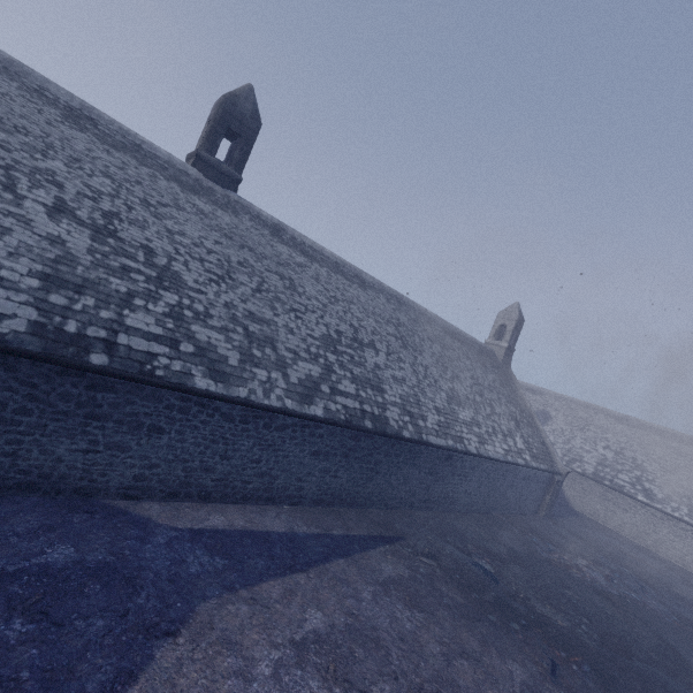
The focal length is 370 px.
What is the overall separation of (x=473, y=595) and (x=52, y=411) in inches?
448

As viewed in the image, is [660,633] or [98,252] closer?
[98,252]

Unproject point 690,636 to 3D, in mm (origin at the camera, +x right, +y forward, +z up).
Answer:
(12663, 13739, -10658)

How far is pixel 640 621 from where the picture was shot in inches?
523

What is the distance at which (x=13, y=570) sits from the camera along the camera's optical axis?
5718 millimetres

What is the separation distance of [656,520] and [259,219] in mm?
32648

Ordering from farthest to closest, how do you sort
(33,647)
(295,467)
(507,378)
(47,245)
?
(507,378) > (295,467) > (47,245) > (33,647)

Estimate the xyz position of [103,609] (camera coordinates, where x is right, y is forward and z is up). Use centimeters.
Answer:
(-371, 568, -401)

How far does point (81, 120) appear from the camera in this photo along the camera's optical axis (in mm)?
10988

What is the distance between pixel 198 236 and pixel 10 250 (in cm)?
511

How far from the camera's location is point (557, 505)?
28271 millimetres

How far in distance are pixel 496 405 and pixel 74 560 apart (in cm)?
2048

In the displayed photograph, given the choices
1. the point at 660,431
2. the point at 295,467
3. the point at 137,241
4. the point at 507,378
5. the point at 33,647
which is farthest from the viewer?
the point at 660,431

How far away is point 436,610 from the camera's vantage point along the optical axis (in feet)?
29.7

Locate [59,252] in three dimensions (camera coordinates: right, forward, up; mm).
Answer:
(-6302, 8056, 2063)

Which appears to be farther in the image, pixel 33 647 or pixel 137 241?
pixel 137 241

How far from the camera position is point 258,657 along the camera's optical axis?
19.4 ft

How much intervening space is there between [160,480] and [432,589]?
752cm

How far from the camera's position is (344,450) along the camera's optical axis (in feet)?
39.7

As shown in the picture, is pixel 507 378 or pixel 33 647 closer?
pixel 33 647

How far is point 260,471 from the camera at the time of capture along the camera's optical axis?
10386 millimetres

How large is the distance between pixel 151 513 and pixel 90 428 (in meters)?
2.34

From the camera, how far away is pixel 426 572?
418 inches
